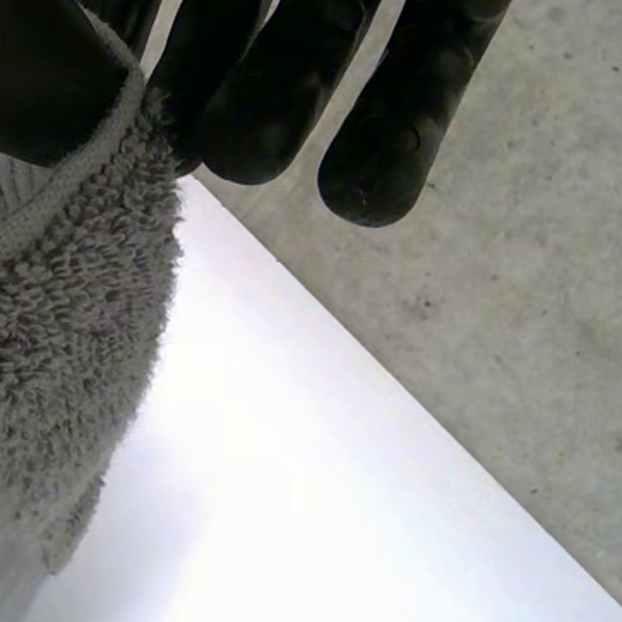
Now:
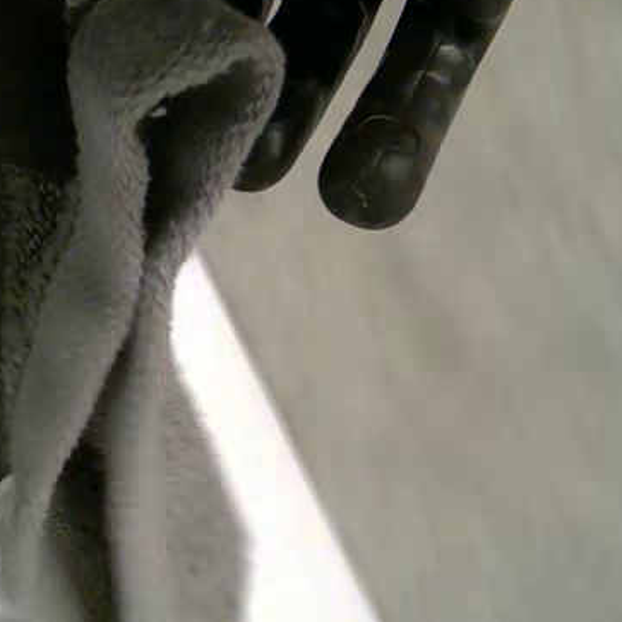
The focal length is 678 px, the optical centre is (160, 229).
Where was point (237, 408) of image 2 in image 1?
[452, 502]
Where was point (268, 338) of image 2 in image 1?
[452, 428]
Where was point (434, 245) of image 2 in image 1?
[592, 305]
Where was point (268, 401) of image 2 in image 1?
[475, 490]
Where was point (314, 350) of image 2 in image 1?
[502, 430]
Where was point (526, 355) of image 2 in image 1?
out of view
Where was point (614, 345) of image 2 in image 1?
out of view
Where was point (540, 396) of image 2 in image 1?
out of view
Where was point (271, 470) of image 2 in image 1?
[505, 558]
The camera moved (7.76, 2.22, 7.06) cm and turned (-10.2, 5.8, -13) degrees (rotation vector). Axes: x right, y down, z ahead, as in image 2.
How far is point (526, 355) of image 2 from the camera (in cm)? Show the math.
In image 1: out of view, so can't triangulate
Depth ~ 53.9 cm
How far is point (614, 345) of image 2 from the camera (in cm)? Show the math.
In image 1: out of view, so can't triangulate
Depth ~ 51.0 cm
